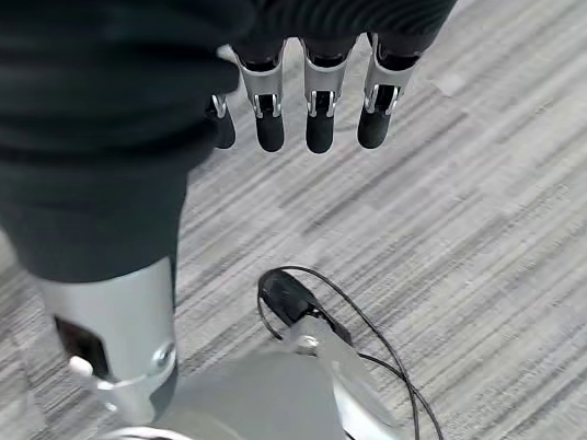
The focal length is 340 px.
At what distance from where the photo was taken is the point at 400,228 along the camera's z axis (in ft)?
1.884

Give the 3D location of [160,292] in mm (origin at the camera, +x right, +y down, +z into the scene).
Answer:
(-26, 14, 67)

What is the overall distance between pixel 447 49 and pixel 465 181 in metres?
0.257

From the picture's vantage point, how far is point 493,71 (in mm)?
628

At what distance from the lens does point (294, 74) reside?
0.670 m

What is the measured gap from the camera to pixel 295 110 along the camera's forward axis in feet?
2.125

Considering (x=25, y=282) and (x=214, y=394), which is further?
(x=25, y=282)

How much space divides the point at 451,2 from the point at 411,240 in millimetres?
525

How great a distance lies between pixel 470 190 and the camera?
1.909 feet

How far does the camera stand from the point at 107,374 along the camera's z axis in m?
0.070

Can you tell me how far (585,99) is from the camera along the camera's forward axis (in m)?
0.595

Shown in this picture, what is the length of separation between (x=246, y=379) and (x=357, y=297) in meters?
0.405

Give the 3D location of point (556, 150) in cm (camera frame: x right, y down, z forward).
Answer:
(44.0, -11.6, 58.3)

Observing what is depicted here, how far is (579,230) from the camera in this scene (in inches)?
21.80

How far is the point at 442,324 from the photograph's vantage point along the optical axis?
535 millimetres

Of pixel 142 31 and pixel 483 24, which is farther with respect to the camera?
pixel 483 24

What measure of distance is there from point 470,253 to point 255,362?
47.3 centimetres

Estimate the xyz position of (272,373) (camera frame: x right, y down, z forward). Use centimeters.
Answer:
(-1.2, 8.6, 18.8)

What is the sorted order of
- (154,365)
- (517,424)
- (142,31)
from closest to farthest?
(142,31)
(154,365)
(517,424)

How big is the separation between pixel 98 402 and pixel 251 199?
0.405 meters

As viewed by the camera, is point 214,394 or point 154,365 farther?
point 214,394

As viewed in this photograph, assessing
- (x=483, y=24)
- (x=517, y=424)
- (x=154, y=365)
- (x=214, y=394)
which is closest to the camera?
(x=154, y=365)

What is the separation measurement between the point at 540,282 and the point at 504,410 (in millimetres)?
204
